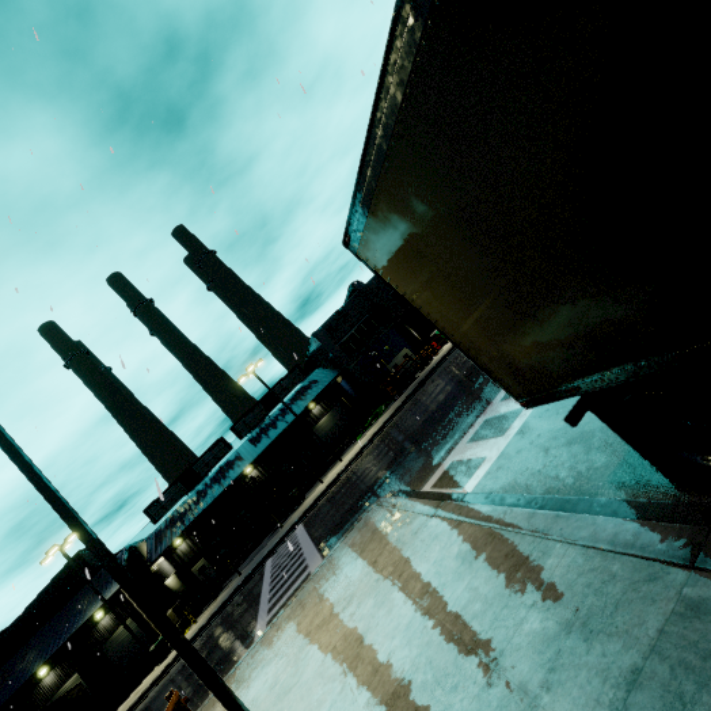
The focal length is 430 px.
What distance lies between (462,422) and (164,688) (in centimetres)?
1895

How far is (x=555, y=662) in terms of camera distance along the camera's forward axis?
333 cm

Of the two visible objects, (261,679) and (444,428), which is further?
(444,428)

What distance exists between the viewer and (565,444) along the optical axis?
647 centimetres

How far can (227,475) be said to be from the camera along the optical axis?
41430 millimetres

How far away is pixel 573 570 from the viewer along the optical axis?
12.8 ft

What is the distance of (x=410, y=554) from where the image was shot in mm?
7275

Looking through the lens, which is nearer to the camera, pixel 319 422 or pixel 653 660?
pixel 653 660

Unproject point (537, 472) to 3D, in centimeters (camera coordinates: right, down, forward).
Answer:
(263, 169, 648)

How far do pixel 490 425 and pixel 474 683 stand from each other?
6773mm

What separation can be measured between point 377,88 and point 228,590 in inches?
1209

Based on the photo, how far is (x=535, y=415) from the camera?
8.32 meters

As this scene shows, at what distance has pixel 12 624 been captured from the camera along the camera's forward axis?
3385 cm

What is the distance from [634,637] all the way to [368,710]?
3163mm

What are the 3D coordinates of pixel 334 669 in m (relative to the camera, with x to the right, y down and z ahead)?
(-0.30, 4.38, 6.27)

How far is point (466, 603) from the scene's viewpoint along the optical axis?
16.0 feet

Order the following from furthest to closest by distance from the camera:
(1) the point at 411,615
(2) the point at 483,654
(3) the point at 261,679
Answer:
(3) the point at 261,679 > (1) the point at 411,615 > (2) the point at 483,654

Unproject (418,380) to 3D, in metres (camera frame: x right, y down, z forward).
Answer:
(4.67, 1.84, 32.74)

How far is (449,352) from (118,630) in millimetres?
34344

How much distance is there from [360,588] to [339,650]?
4.67ft

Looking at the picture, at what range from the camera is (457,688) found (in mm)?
3954

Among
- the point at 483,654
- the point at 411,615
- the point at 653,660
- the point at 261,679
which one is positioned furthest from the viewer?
the point at 261,679

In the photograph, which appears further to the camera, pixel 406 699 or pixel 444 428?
pixel 444 428
